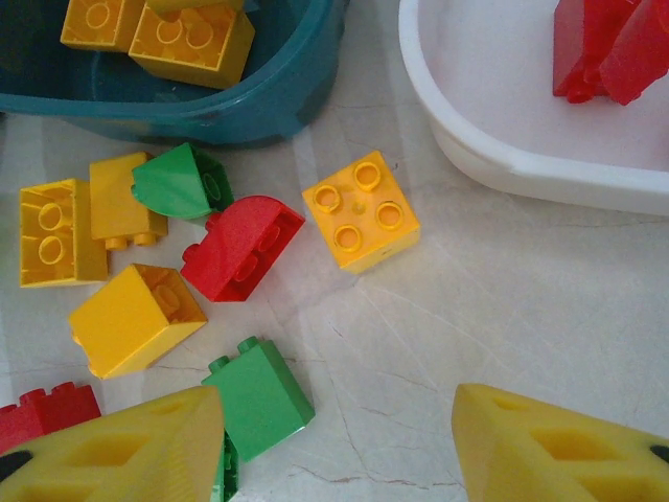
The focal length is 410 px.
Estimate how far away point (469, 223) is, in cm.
17.2
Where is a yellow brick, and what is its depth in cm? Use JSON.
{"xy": [142, 313], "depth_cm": 16.4}
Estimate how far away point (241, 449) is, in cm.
16.6
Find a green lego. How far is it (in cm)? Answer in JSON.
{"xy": [266, 405], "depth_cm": 16.6}
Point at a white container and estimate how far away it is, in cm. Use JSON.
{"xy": [477, 56], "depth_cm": 17.6}
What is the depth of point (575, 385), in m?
0.157
